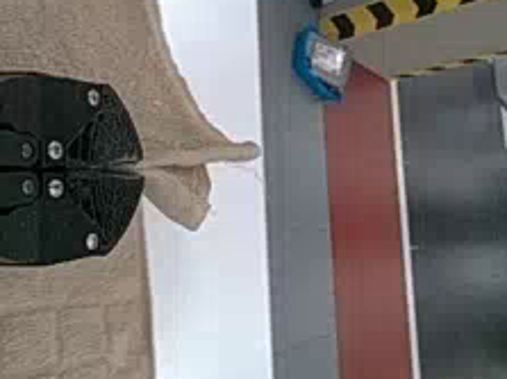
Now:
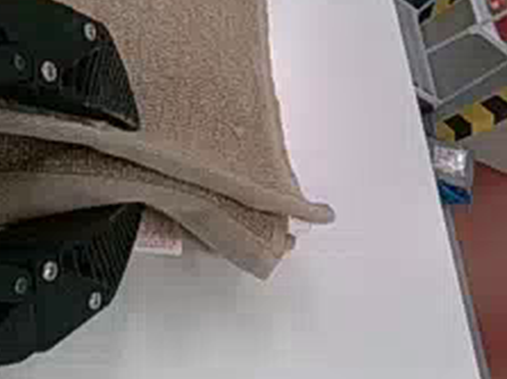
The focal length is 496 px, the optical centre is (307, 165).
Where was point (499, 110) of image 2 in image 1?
[381, 16]
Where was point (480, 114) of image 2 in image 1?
[365, 17]
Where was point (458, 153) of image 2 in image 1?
[337, 52]
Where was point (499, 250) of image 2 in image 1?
[360, 147]
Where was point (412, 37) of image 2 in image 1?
out of view
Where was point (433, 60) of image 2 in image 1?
out of view
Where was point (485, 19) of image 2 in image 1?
out of view
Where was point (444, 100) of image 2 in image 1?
out of view
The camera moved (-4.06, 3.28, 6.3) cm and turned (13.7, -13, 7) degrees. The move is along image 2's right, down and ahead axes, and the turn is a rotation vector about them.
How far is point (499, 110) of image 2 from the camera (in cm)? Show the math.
Same point in image 1: (381, 16)
Lens distortion: small
Without the rotation = (381, 16) rotated by (-13.7, 13, -7) degrees = (484, 119)
Parallax in x = 484 - 499 = -15 px
Pixels from centre = 484 - 307 = 177 px
Depth = (focal length × move right - pixels from centre × move ahead) / parallax = (496 × (-4.06) - 177 × 6.3) / (-15) = (-2013.76 - 1115.1) / (-15) = -3128.86 / (-15) = 208.6 cm
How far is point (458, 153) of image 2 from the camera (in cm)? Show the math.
Same point in image 1: (337, 52)
Lens distortion: small
Without the rotation = (337, 52) rotated by (-13.7, 13, -7) degrees = (444, 161)
Parallax in x = 444 - 458 = -14 px
Pixels from centre = 444 - 307 = 137 px
Depth = (focal length × move right - pixels from centre × move ahead) / parallax = (496 × (-4.06) - 137 × 6.3) / (-14) = (-2013.76 - 863.1) / (-14) = -2876.86 / (-14) = 205.5 cm
